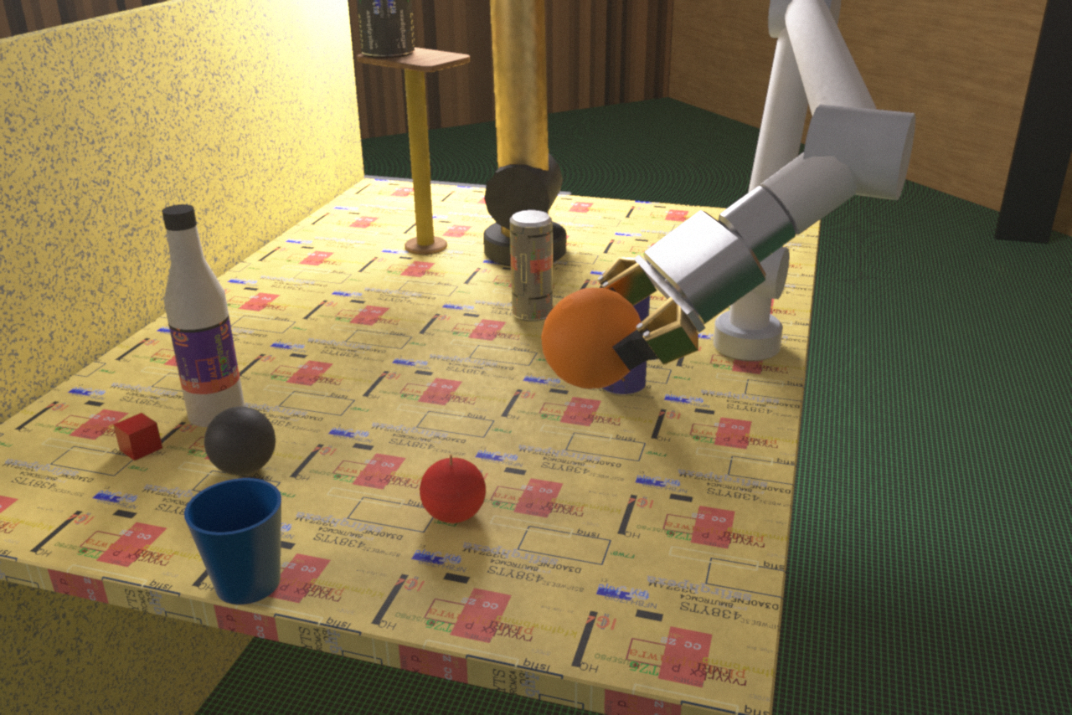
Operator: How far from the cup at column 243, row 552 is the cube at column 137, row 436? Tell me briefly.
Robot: Somewhere around 28.1 centimetres.
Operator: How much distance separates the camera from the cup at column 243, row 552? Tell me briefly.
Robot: It's 74.9 centimetres away.
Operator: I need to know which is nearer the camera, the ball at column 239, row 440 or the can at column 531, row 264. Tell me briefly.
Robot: The ball is closer.
